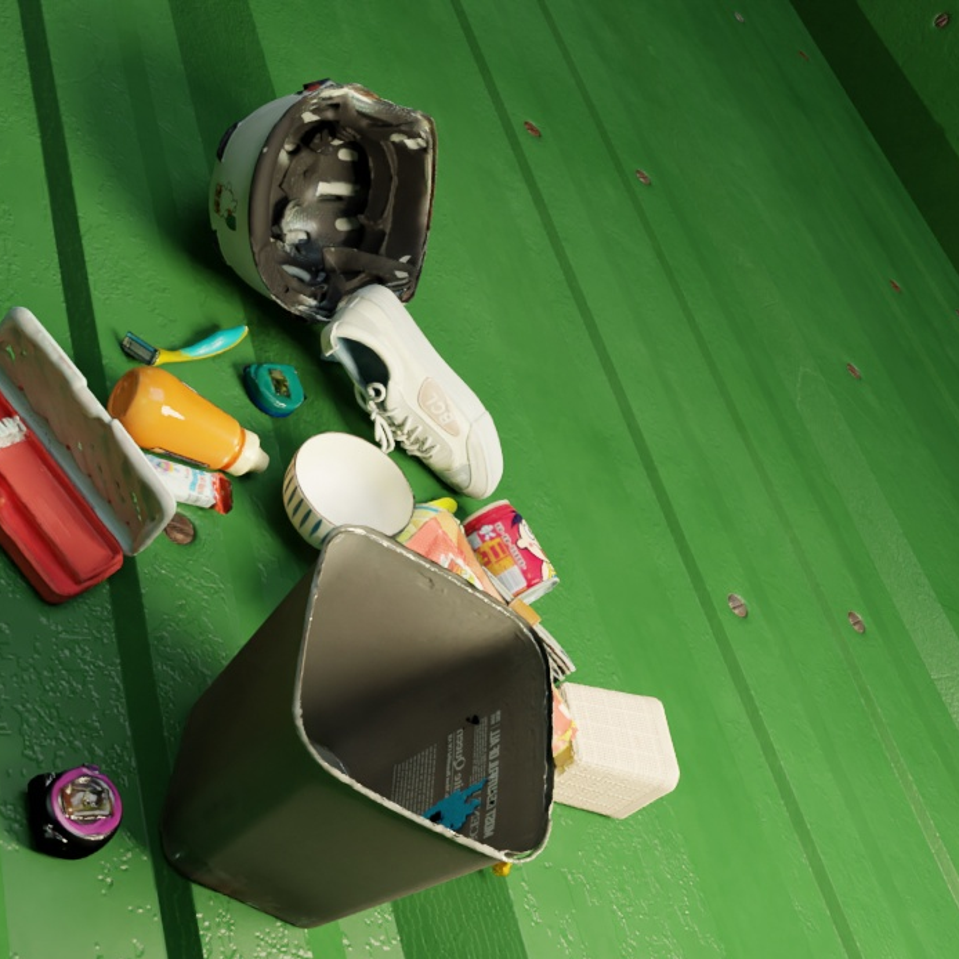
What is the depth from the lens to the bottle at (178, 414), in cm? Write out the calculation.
Opposite edges: (122, 375), (259, 472)
Real size across the view ≈ 14.2 cm
Apparent size = √((259 - 122)² + (472 - 375)²) = 168 px
Focal length ≈ 1270 px
Distance from the camera = focal length · real size / apparent size = 1270 · 14.2 / 168 = 107.3 cm
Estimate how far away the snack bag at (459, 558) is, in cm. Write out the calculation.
Opposite edges: (419, 505), (577, 735)
Real size across the view ≈ 22.6 cm
Apparent size = √((577 - 419)² + (735 - 505)²) = 279 px
Distance from the camera = focal length · real size / apparent size = 1270 · 22.6 / 279 = 102.9 cm
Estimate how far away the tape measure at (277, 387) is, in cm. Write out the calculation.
Opposite edges: (245, 390), (304, 390)
Real size across the view ≈ 5.5 cm
Apparent size = 304 - 245 = 59 px
Distance from the camera = focal length · real size / apparent size = 1270 · 5.5 / 59 = 118.4 cm
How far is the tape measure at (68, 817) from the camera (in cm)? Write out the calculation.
Opposite edges: (26, 811), (122, 811)
Real size across the view ≈ 6.3 cm
Apparent size = 122 - 26 = 96 px
Distance from the camera = focal length · real size / apparent size = 1270 · 6.3 / 96 = 83.3 cm
